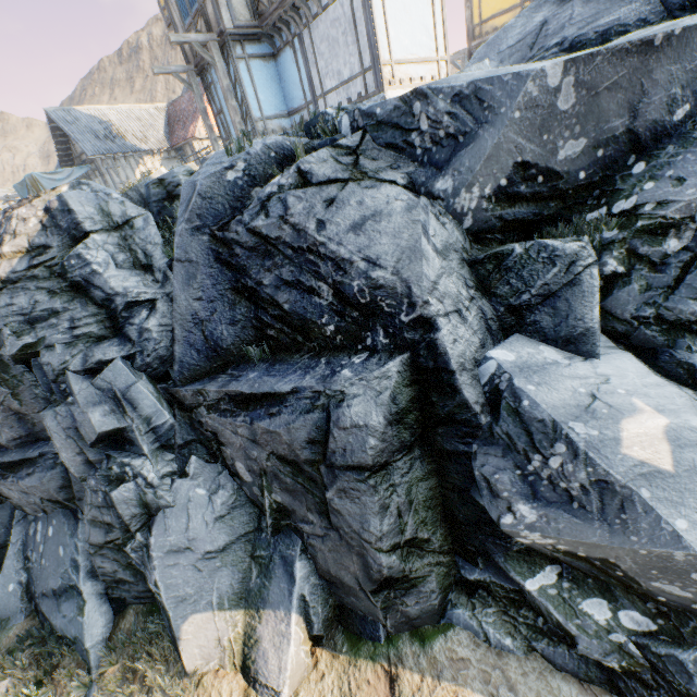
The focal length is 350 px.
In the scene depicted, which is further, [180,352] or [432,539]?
[180,352]

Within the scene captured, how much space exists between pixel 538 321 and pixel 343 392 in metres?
3.16

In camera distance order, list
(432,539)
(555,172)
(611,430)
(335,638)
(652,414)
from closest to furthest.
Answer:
(611,430) < (652,414) < (555,172) < (432,539) < (335,638)

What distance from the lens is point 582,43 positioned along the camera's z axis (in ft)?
19.3

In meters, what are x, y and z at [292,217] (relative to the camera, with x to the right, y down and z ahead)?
(-0.86, -2.01, 5.34)

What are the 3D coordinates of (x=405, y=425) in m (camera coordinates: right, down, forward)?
(0.83, 1.12, 5.07)

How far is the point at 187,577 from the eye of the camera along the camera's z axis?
6.12 metres

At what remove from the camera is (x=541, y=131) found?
4.82m

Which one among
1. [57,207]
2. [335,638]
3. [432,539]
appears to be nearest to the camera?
[432,539]

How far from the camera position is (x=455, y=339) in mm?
4914

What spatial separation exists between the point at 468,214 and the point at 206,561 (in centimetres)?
739

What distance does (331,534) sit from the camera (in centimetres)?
550

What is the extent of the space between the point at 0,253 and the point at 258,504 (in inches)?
264

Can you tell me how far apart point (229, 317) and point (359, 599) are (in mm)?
5383

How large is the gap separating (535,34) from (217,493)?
10513 mm

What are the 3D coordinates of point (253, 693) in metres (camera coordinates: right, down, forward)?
(-1.53, 5.52, 5.59)

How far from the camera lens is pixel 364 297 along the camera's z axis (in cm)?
513

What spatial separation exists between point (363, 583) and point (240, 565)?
7.55ft

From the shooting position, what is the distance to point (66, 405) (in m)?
6.16

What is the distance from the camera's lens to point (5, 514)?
8.20 meters

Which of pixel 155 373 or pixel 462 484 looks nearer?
pixel 462 484

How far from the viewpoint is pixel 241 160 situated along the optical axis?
20.2ft

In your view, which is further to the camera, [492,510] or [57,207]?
[57,207]
